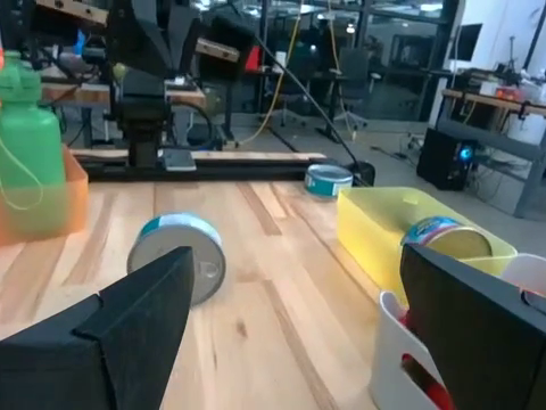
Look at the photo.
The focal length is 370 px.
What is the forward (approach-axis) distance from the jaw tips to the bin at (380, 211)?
roughly 38.5 centimeters
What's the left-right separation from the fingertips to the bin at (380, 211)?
14.2 centimeters to the right
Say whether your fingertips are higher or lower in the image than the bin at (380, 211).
lower
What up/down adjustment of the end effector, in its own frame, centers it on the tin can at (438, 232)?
10.1 centimeters down
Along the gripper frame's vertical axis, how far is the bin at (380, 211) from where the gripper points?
13.8 centimeters down
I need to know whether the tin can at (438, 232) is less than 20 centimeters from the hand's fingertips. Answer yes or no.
no
